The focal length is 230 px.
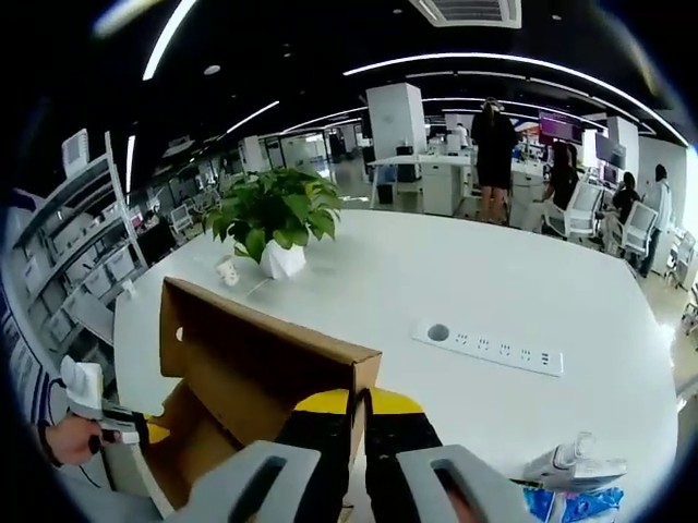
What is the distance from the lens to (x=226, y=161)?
479.2cm

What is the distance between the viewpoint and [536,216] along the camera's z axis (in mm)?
2015

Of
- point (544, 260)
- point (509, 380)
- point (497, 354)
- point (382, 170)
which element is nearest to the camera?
point (509, 380)

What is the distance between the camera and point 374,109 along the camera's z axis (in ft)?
13.721

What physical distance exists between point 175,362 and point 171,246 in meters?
2.529

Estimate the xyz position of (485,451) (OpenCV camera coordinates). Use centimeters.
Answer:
(16.6, 22.4, 20.3)

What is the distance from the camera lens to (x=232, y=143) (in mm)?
4670

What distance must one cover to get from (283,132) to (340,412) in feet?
21.637

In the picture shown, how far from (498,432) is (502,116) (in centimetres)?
263.3

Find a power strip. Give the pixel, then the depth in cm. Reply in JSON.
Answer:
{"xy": [491, 349], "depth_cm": 33.8}

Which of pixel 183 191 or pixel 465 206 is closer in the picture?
pixel 465 206

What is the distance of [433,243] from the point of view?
26.85 inches

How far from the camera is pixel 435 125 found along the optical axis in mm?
4738

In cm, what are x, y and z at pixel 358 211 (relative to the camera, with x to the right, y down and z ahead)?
(0.0, -31.6, 103.3)

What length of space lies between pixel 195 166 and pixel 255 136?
5.801ft

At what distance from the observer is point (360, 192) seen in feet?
14.519

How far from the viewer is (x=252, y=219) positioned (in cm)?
48.6

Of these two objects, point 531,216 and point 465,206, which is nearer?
point 531,216
